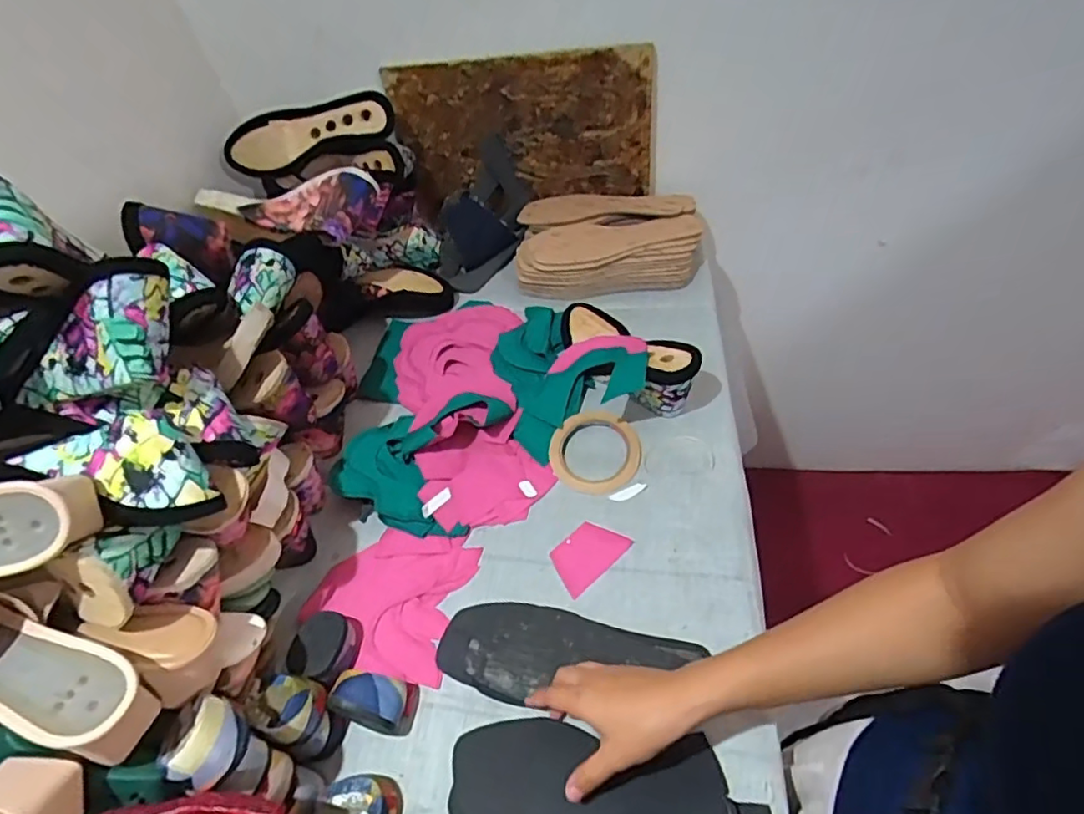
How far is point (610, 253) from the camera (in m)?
0.857
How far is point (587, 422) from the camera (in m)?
0.675
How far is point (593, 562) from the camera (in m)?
0.614
